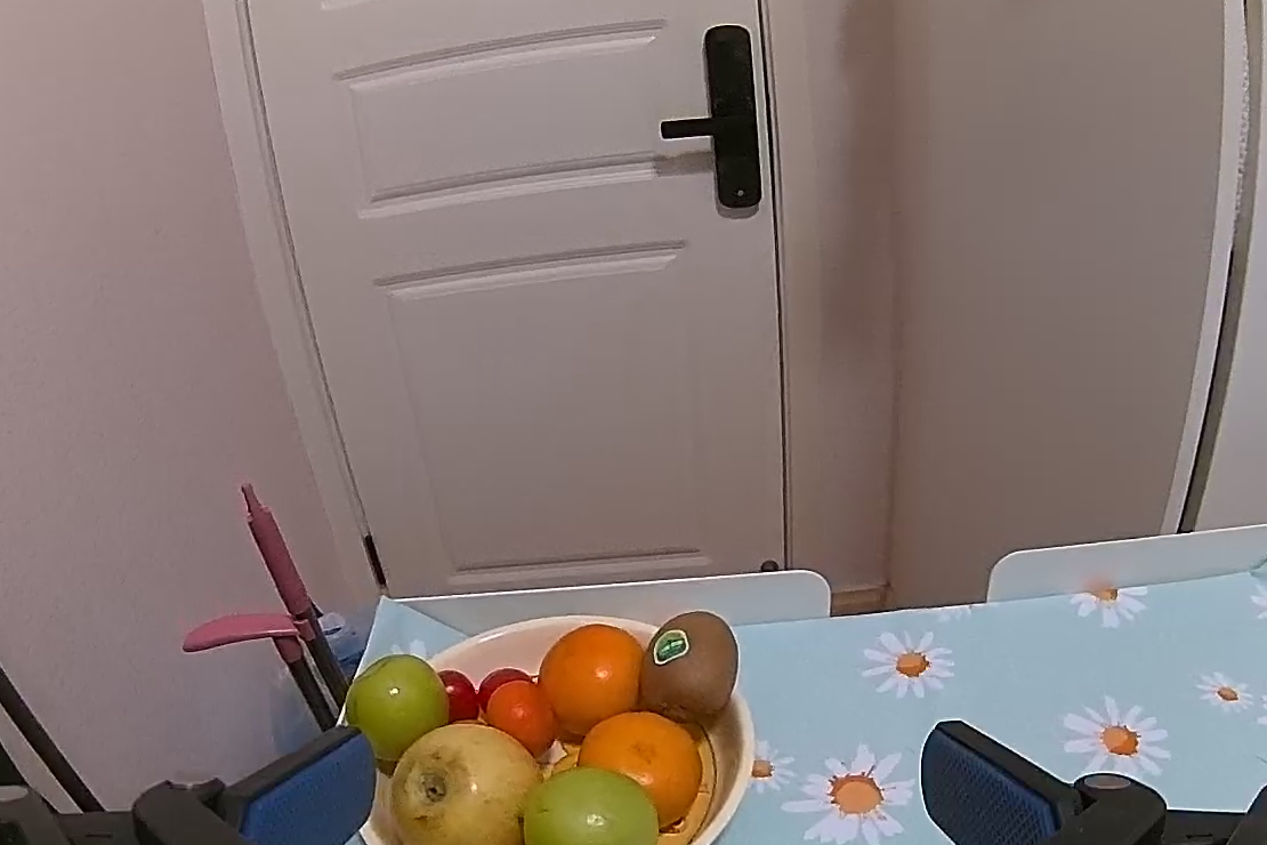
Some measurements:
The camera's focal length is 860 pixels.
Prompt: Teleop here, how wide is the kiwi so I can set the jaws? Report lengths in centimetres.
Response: 4.7 cm.

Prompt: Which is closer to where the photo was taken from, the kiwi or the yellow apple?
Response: The yellow apple.

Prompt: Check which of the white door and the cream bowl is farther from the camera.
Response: The white door.

